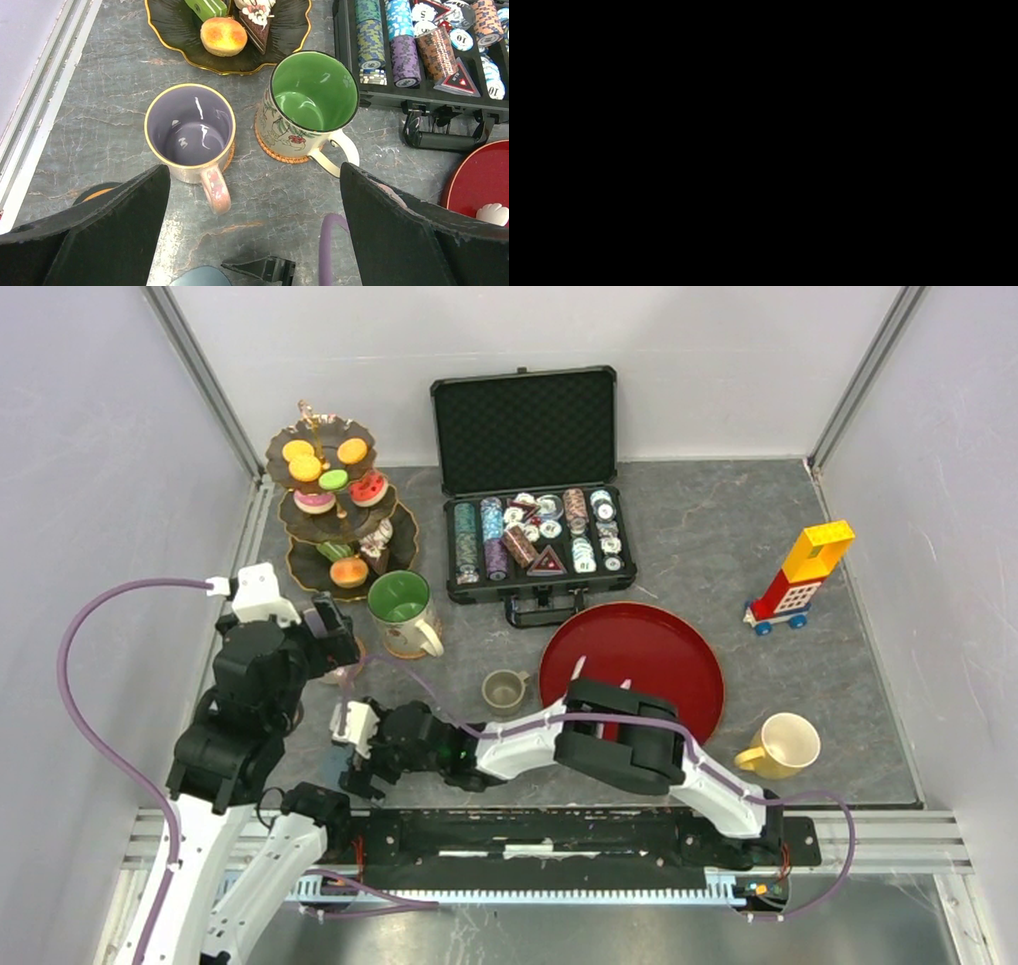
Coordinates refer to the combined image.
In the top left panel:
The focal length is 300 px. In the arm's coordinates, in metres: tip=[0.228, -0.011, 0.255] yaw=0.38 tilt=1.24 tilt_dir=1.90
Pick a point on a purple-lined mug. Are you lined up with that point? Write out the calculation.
Purple-lined mug: at (190, 133)
Where the gripper would land if lowered vertically: (228, 213)
Error right in the picture ≈ -0.053 m
Error up in the picture ≈ 0.100 m
Picture right, in the arm's axes = (cos(yaw), sin(yaw)) = (cos(0.38), sin(0.38)) = (0.929, 0.371)
Picture up, in the arm's axes = (-sin(yaw), cos(yaw)) = (-0.371, 0.929)
Move = error right × picture right + error up × picture up = -0.053 × (0.929, 0.371) + 0.100 × (-0.371, 0.929) = (-0.086, 0.073) m
Goal = tip + move = (0.228, -0.011) + (-0.086, 0.073) = (0.142, 0.062) m
Length of the move = √((-0.086)² + 0.073²) = 0.113 m
Lined up (within 0.02 m)? 0.113 ≥ 0.02, so no
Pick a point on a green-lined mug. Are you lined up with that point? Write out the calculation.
Green-lined mug: at (312, 102)
Where the gripper would land if lowered vertically: (228, 213)
Error right in the picture ≈ 0.114 m
Error up in the picture ≈ 0.153 m
Picture right, in the arm's axes = (cos(yaw), sin(yaw)) = (cos(0.38), sin(0.38)) = (0.929, 0.371)
Picture up, in the arm's axes = (-sin(yaw), cos(yaw)) = (-0.371, 0.929)
Move = error right × picture right + error up × picture up = 0.114 × (0.929, 0.371) + 0.153 × (-0.371, 0.929) = (0.049, 0.184) m
Goal = tip + move = (0.228, -0.011) + (0.049, 0.184) = (0.277, 0.173) m
Length of the move = √(0.049² + 0.184²) = 0.190 m
Lined up (within 0.02 m)? 0.190 ≥ 0.02, so no
